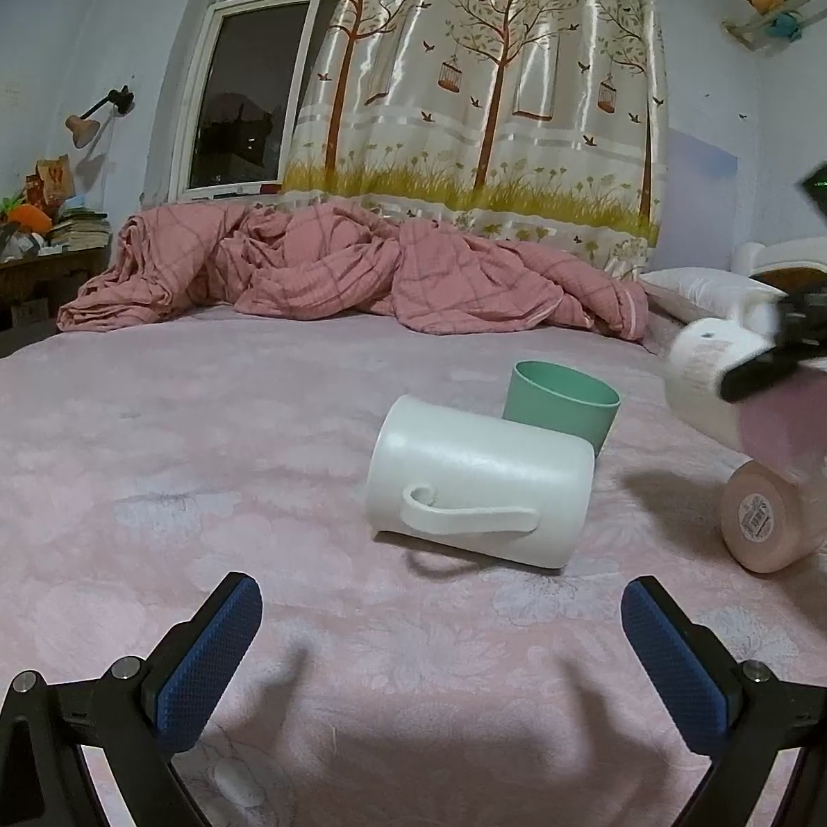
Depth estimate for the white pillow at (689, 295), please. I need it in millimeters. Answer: 920 millimeters.
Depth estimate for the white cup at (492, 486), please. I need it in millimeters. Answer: 205 millimeters.
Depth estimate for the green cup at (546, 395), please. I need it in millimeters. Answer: 295 millimeters.
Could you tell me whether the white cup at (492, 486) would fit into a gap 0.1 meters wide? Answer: Yes.
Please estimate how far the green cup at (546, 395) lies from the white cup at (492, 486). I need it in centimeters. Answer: 11.8 centimeters.
